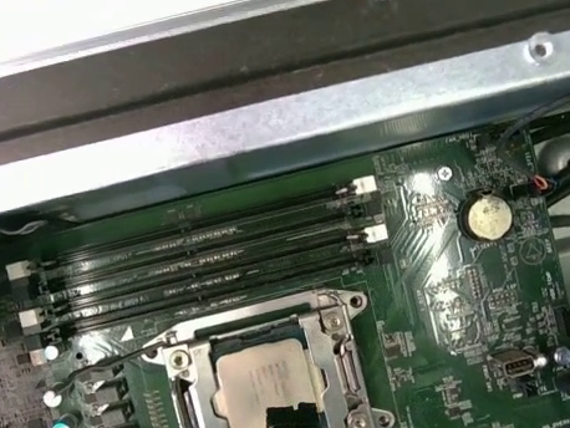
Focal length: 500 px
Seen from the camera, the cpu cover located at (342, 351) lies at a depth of 215 mm.
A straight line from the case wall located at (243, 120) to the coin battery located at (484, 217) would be 178 mm long.
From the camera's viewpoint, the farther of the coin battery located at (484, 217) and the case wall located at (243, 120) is the coin battery.
